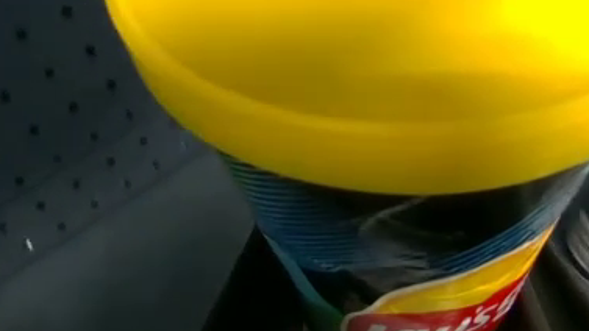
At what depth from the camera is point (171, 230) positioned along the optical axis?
36.0 cm

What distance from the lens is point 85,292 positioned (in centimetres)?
33.8

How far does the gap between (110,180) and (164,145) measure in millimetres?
43

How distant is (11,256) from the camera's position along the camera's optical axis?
1.134 feet

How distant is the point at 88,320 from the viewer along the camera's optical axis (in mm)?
323

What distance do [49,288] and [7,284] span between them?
3.1 cm

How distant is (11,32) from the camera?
11.00 inches

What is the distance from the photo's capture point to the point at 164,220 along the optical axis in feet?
1.202

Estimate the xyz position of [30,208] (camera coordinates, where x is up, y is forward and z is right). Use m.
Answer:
(-0.028, 0.337, -0.164)

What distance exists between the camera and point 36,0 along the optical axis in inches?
10.99

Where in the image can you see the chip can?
[425,328]

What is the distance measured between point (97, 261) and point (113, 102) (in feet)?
0.352

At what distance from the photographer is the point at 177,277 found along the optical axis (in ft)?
1.092

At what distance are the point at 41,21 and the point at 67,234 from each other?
0.482ft

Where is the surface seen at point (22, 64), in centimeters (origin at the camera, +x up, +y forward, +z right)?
(5.1, 29.1, -14.1)
